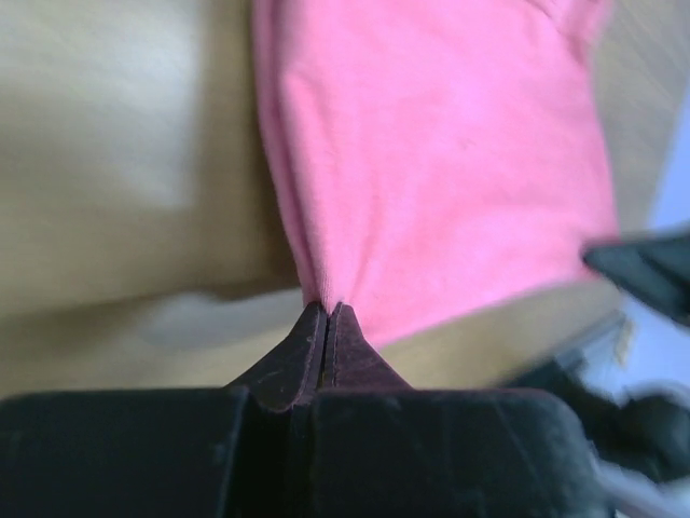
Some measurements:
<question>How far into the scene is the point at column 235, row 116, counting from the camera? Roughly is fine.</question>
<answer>0.15 meters</answer>
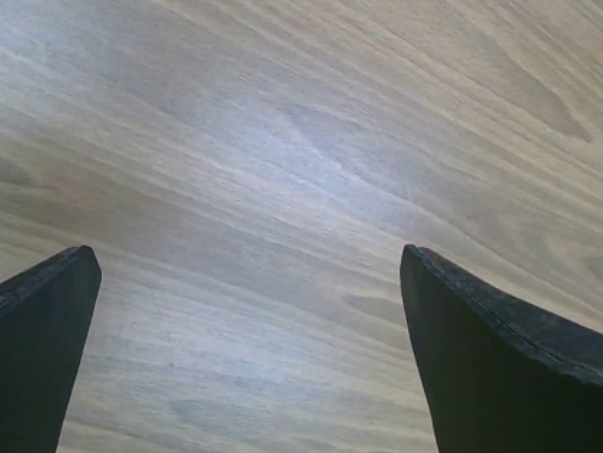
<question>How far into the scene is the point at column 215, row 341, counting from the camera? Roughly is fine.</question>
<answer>0.24 meters</answer>
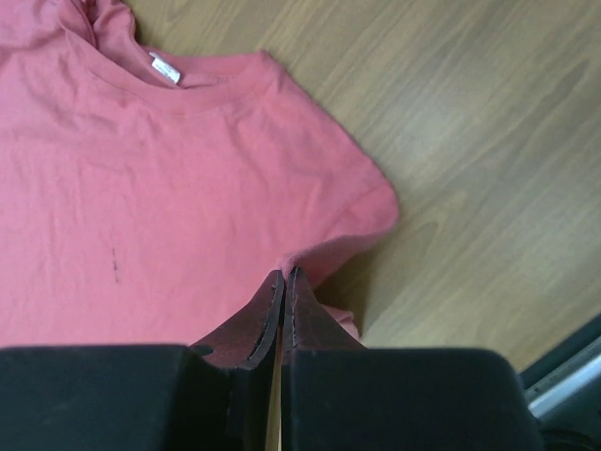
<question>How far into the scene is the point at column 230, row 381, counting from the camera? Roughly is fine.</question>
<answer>0.04 meters</answer>
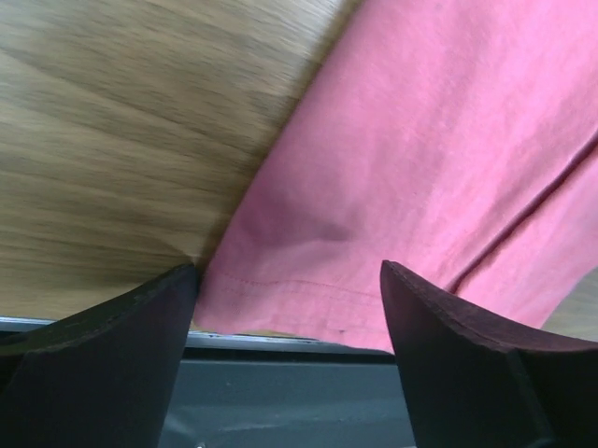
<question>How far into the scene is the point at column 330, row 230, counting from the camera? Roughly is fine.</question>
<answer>0.16 meters</answer>
